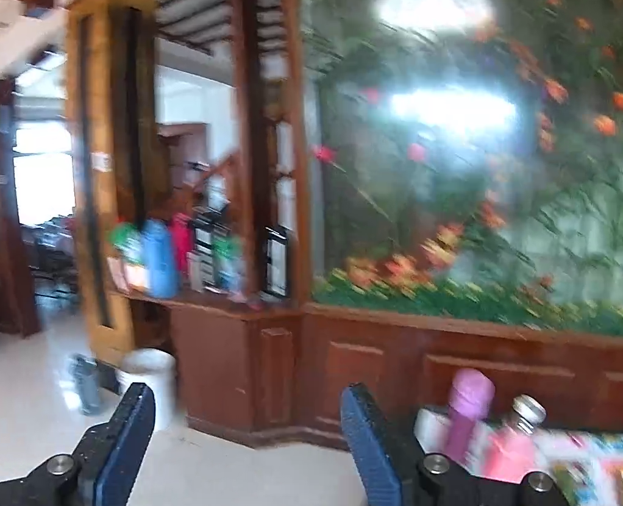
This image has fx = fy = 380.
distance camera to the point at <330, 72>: 1.41 m
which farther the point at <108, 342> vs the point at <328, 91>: The point at <108, 342>
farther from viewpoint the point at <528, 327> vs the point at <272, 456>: The point at <272, 456>
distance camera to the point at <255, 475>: 1.47 m
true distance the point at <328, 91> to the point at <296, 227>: 0.59 m
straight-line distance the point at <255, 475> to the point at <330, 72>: 1.78 m
